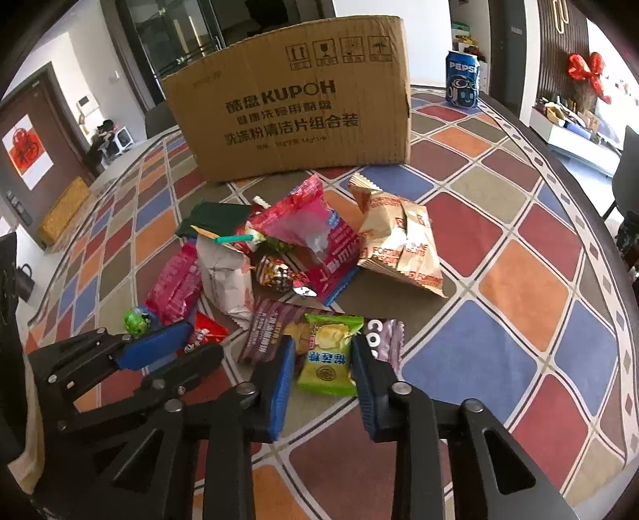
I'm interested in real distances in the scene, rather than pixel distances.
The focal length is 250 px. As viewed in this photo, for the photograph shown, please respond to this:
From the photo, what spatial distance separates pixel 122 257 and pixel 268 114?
0.249m

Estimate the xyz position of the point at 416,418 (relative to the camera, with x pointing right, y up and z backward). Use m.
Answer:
(0.028, -0.042, -0.061)

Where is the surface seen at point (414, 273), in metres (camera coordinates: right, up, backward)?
(0.047, 0.001, -0.120)

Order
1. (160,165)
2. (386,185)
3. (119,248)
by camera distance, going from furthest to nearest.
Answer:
(160,165), (119,248), (386,185)

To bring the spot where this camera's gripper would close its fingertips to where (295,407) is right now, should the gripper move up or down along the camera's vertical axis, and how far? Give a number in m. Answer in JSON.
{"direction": "down", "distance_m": 0.036}

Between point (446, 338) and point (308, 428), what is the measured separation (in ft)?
0.302

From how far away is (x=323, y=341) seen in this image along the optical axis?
116mm

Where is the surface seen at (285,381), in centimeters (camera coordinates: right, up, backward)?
(-1.5, -4.1, -8.8)

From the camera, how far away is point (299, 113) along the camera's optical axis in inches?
7.19

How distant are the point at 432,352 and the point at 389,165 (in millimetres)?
187

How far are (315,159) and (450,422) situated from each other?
237 millimetres

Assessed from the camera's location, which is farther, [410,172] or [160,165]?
[160,165]

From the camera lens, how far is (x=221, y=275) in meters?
0.132

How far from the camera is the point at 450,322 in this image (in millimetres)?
131

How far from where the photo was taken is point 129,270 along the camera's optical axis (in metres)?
0.221

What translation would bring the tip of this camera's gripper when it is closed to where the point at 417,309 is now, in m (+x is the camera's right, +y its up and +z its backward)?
(0.056, 0.016, -0.011)

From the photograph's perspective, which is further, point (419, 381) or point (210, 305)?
point (210, 305)

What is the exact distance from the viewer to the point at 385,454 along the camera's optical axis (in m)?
0.096

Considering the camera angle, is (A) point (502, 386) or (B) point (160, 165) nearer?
(A) point (502, 386)

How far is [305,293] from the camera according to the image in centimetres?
14.6

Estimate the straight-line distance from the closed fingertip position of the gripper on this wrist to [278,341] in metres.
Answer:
0.027

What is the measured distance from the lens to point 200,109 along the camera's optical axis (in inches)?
6.92

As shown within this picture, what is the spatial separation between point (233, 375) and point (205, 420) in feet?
0.258

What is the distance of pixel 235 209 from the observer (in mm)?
215

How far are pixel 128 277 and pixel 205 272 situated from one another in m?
0.166

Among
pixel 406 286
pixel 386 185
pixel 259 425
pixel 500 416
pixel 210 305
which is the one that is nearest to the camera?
pixel 259 425

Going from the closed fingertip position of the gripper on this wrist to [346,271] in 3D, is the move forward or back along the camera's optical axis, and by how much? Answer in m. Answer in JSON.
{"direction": "forward", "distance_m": 0.028}
